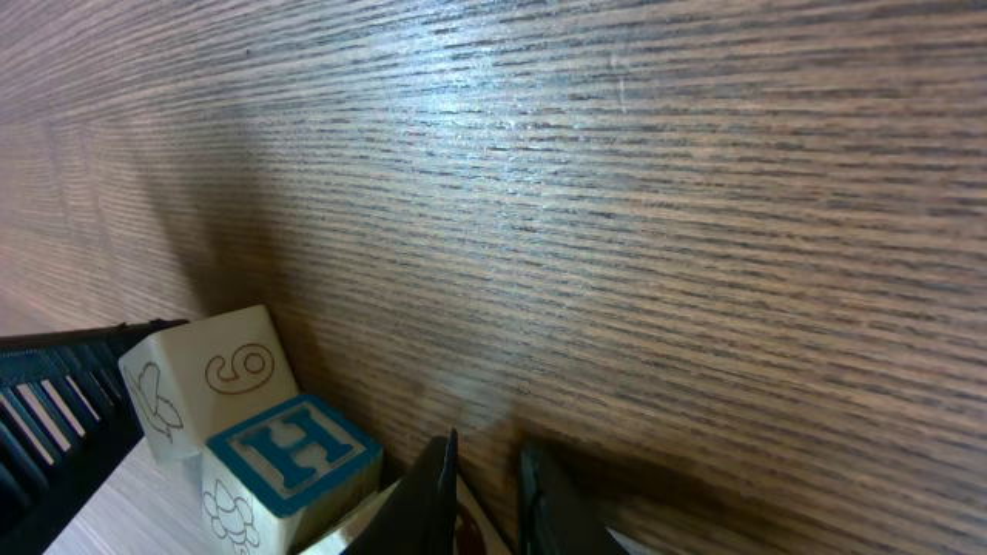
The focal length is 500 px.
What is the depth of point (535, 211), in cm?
8.6
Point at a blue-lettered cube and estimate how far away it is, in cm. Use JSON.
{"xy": [293, 463], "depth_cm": 11.1}
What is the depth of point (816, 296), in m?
0.065
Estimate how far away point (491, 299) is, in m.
0.095
